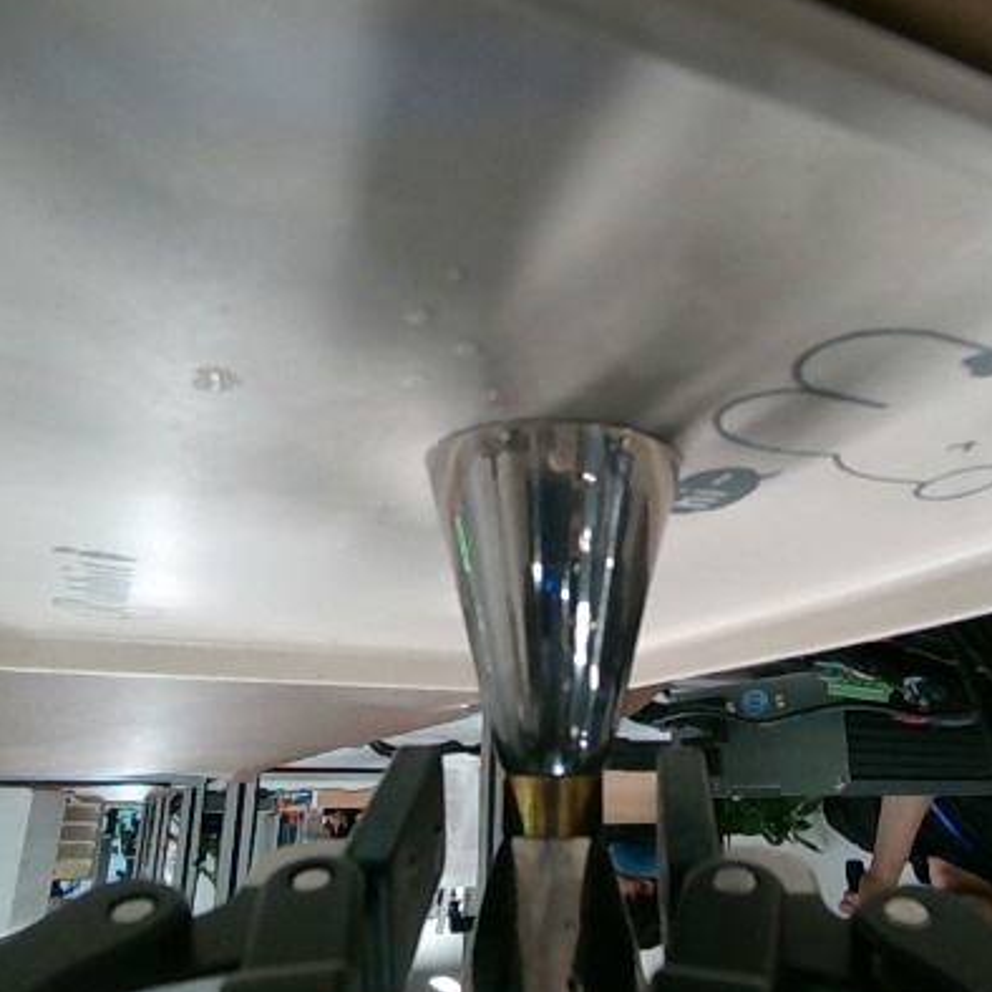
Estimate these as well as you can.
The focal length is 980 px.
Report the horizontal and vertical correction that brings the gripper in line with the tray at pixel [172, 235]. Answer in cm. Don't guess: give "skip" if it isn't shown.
left 3.1 / up 9.1

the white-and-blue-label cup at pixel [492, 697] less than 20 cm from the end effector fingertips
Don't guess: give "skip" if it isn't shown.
skip

